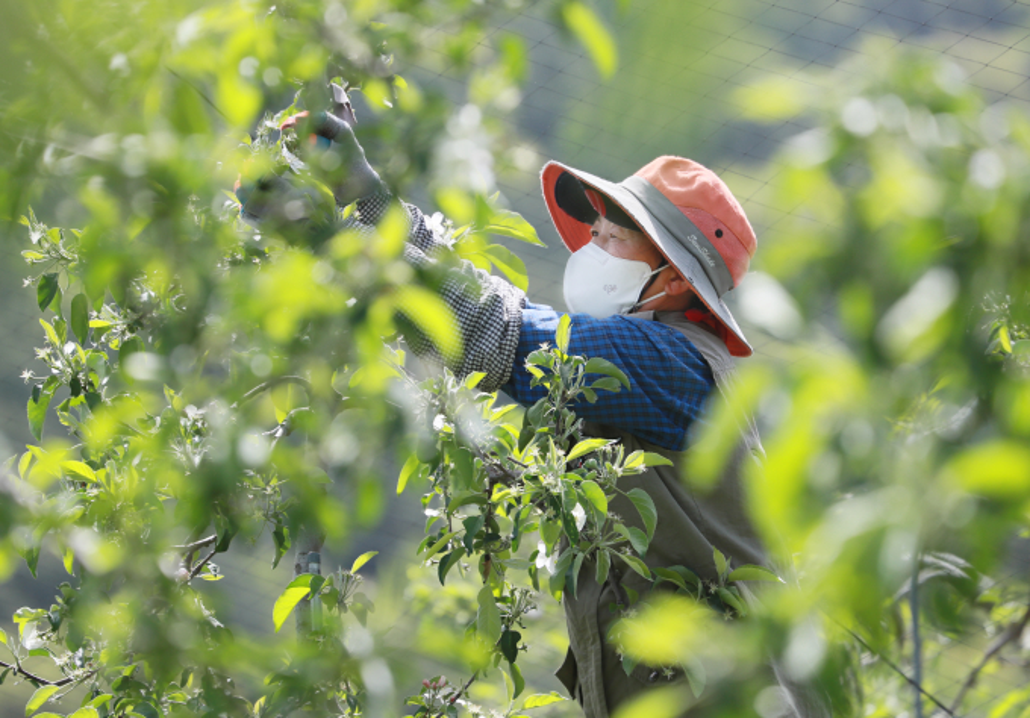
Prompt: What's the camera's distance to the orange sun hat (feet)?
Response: About 6.2 ft.

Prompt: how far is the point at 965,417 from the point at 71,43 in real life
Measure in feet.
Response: Roughly 2.2 ft.

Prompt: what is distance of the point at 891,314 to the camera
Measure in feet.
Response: Approximately 3.1 ft.

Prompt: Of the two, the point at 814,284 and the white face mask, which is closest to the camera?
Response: The point at 814,284 sits closer.

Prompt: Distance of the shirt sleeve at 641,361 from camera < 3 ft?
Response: no

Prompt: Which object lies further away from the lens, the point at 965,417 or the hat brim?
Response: Looks like the hat brim.

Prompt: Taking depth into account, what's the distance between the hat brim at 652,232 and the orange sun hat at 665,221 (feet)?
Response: Straight line: 0.2 ft.

